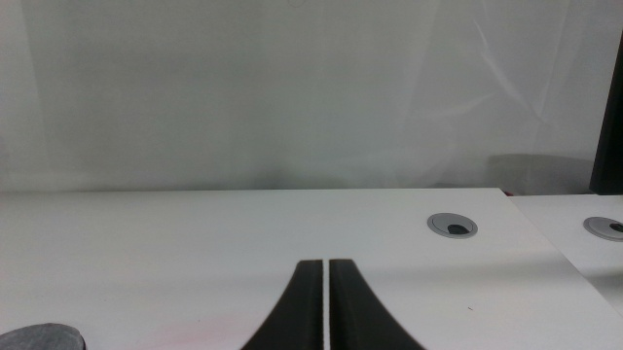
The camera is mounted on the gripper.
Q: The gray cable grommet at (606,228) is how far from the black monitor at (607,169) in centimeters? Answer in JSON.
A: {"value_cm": 18.7}
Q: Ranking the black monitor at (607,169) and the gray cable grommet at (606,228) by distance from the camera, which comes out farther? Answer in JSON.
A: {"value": "gray cable grommet"}
